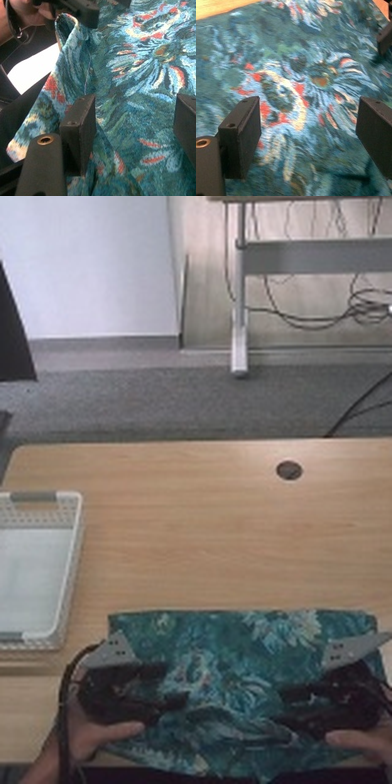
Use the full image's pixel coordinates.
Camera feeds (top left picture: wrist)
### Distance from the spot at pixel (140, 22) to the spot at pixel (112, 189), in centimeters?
17.6 centimeters

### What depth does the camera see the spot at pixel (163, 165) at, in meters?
0.109 meters

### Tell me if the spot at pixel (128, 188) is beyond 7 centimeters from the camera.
yes

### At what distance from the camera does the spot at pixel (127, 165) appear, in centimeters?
12.0 centimeters

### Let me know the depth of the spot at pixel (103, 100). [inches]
6.5 inches

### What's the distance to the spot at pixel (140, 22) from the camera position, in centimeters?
20.3 centimeters

